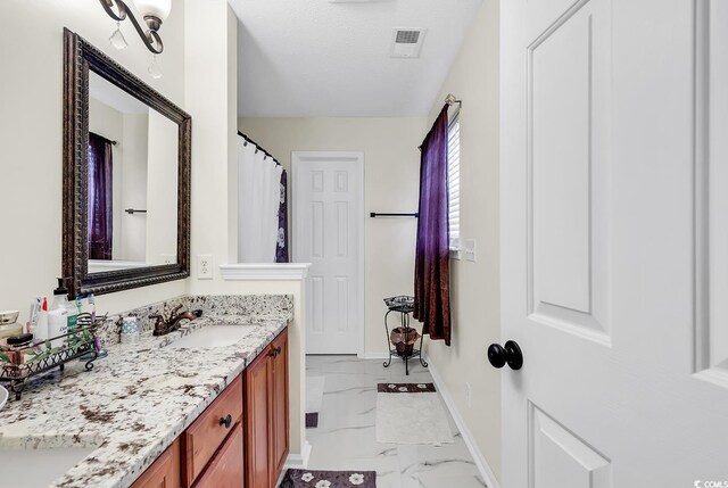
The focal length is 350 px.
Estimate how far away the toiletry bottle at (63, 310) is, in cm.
111.2
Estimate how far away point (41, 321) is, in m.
0.976
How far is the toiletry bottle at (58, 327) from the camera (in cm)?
100.9
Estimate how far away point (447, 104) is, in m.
2.207
